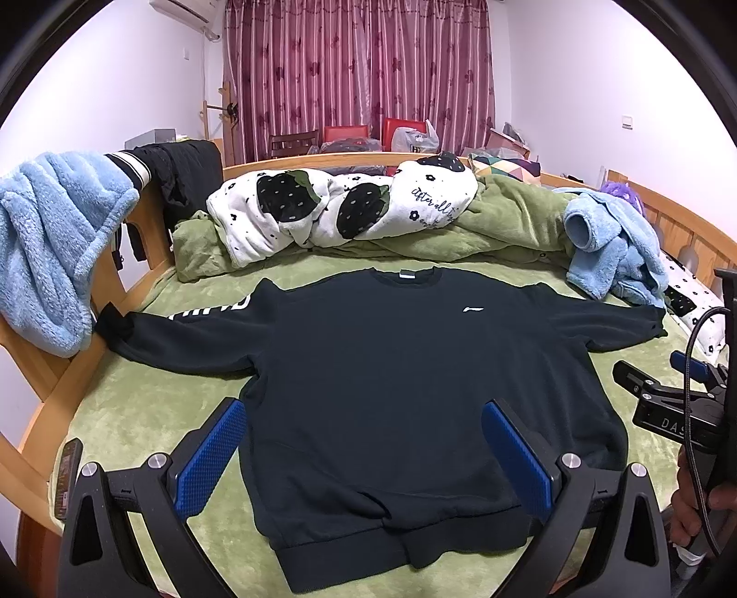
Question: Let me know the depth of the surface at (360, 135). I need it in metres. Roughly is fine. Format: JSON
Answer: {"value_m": 1.91}

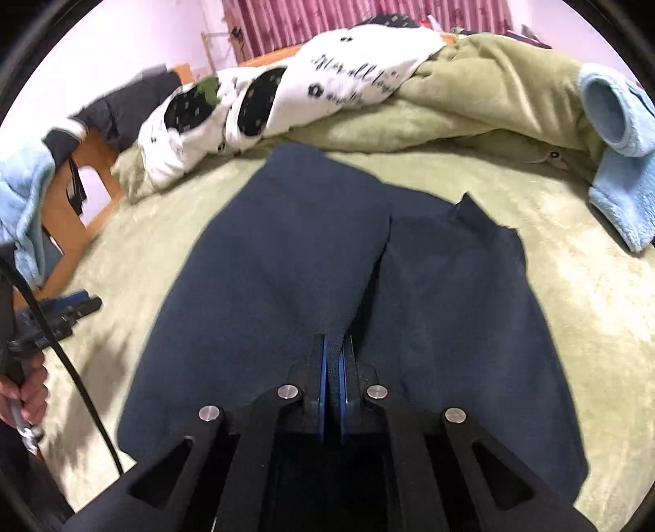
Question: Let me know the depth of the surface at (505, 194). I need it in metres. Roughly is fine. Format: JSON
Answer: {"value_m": 0.27}

